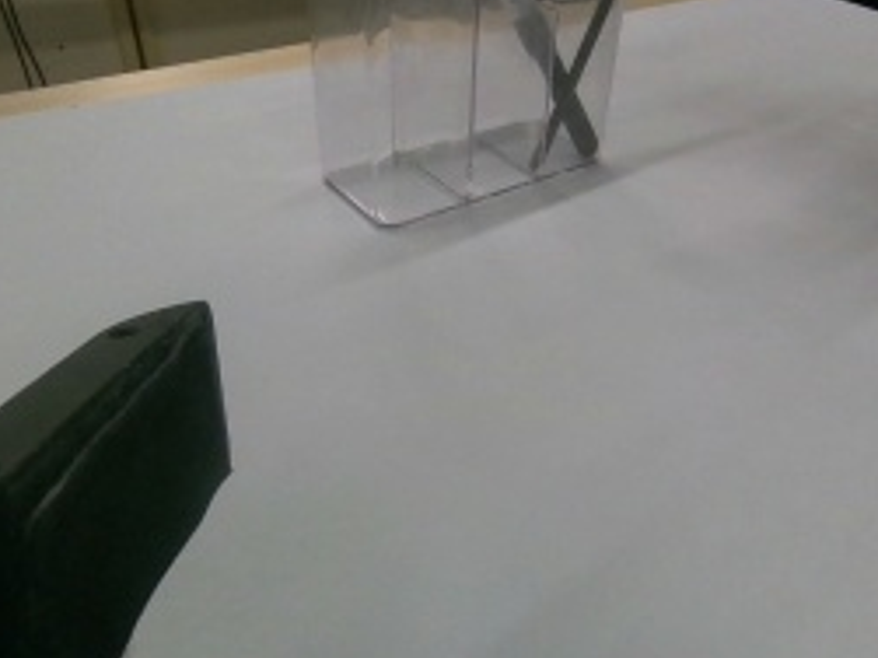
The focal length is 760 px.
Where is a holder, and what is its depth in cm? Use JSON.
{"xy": [390, 71], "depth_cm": 27.6}
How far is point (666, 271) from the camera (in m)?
0.302
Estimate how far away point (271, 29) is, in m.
1.581
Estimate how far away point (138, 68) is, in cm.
142.9
